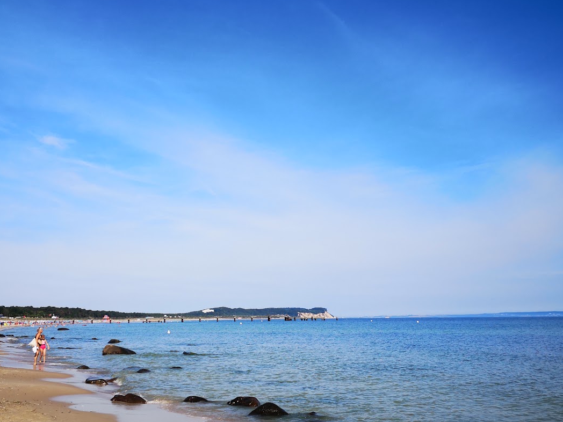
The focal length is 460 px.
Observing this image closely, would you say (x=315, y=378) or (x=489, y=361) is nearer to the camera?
(x=315, y=378)

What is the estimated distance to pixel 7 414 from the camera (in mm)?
14512

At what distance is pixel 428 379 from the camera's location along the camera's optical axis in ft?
95.1

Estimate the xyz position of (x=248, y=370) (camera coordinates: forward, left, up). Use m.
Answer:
(33.38, 2.52, -12.10)

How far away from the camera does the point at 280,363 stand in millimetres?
38196

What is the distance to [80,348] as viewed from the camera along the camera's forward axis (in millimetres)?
55987

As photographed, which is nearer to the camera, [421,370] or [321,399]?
[321,399]

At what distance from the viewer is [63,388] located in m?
22.1

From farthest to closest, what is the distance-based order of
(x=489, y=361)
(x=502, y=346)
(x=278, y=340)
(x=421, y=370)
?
(x=278, y=340) > (x=502, y=346) > (x=489, y=361) > (x=421, y=370)

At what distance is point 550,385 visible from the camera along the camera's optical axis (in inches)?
1046

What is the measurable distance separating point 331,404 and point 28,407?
41.6 ft

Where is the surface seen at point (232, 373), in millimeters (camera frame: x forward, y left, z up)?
(31500, 3496, -11693)

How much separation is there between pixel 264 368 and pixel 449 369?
1375 cm

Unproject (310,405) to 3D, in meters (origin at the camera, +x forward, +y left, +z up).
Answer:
(19.81, -1.26, -8.69)

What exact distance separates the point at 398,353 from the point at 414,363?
11265 millimetres

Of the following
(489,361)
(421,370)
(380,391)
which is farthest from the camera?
(489,361)

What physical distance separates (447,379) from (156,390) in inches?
708

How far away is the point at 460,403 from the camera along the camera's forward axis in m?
20.9

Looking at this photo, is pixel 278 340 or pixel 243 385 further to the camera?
pixel 278 340

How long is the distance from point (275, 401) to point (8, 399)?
11.7 metres

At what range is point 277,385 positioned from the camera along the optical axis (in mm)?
25787

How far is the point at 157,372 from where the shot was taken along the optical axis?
31435 mm

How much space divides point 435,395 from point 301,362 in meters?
17.5
